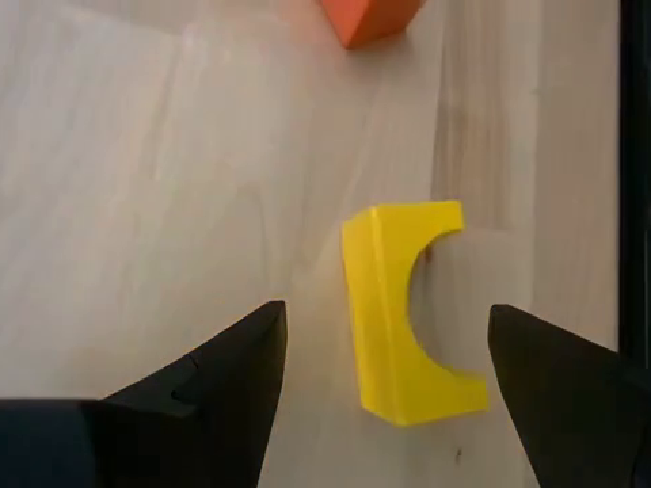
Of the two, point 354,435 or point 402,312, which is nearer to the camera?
point 402,312

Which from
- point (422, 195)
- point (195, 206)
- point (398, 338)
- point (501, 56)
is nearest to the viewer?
point (398, 338)

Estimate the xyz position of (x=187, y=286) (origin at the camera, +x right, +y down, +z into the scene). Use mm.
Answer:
(-42, 13, 136)

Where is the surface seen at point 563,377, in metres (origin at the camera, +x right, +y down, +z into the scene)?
(0.041, 0.023, 0.073)

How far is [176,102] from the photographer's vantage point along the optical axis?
14.4 centimetres

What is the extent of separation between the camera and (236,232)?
143mm

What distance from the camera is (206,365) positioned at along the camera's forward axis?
72 millimetres

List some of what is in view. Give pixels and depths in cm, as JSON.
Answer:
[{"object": "yellow arch", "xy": [404, 312], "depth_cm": 12.1}]

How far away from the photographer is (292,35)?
160 millimetres

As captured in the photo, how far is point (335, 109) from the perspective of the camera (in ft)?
0.524

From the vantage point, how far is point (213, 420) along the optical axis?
6.3cm

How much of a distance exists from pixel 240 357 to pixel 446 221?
0.254 ft

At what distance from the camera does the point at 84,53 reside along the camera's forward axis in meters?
0.139

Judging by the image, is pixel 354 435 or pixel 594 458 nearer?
pixel 594 458

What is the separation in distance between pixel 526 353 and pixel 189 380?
2.49 inches

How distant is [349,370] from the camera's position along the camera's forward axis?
145 mm

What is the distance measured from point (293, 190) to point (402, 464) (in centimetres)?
9.9

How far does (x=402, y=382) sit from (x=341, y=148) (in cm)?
8.4
